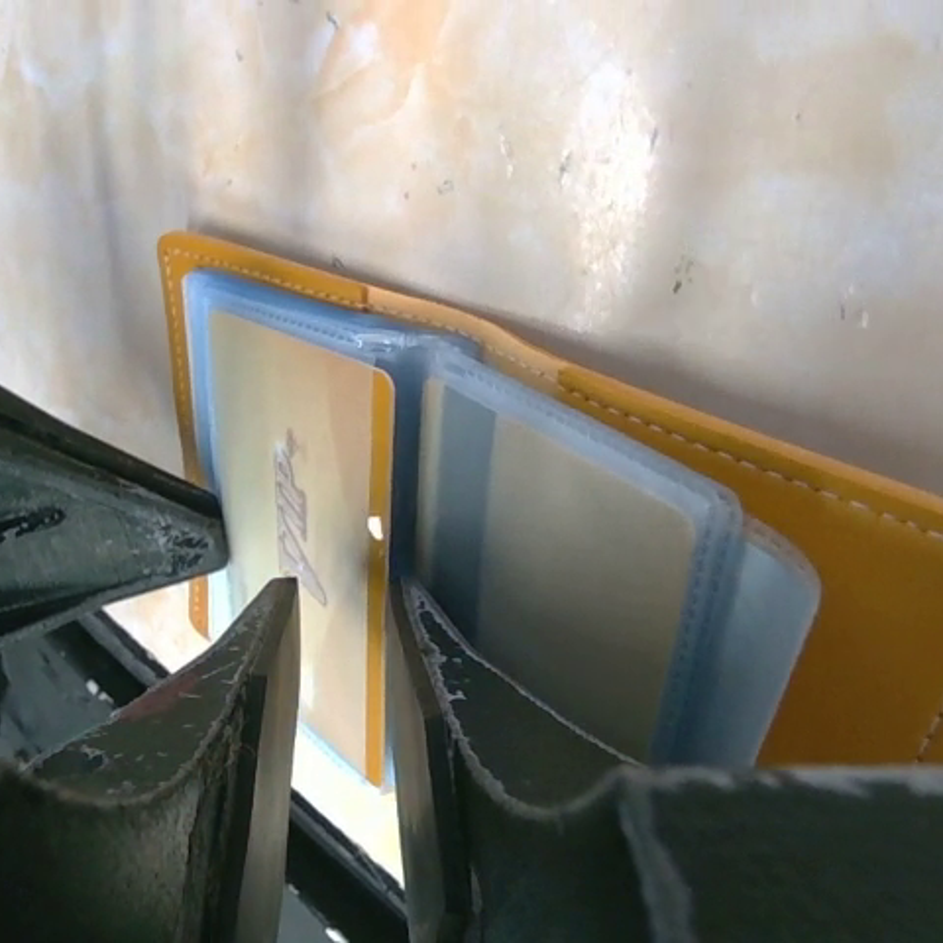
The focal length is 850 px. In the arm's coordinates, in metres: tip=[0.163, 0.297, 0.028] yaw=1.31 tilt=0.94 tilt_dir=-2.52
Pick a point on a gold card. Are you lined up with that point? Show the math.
Gold card: at (299, 401)
Spot straight below the gripper: (361, 587)
Gap right in the picture ≈ -0.016 m
Gap up in the picture ≈ 0.031 m
Picture right, in the arm's axes = (cos(yaw), sin(yaw)) = (cos(1.31), sin(1.31)) = (0.258, 0.966)
Picture up, in the arm's axes = (-sin(yaw), cos(yaw)) = (-0.966, 0.258)
Move = gap right * picture right + gap up * picture up = -0.016 * (0.258, 0.966) + 0.031 * (-0.966, 0.258) = (-0.034, -0.007) m
Goal = tip + move = (0.163, 0.297) + (-0.034, -0.007) = (0.129, 0.290) m
Distance to move = sqrt((-0.034)^2 + (-0.007)^2) = 0.035 m
Lined up (within 0.02 m)? 0.035 >= 0.02, so no
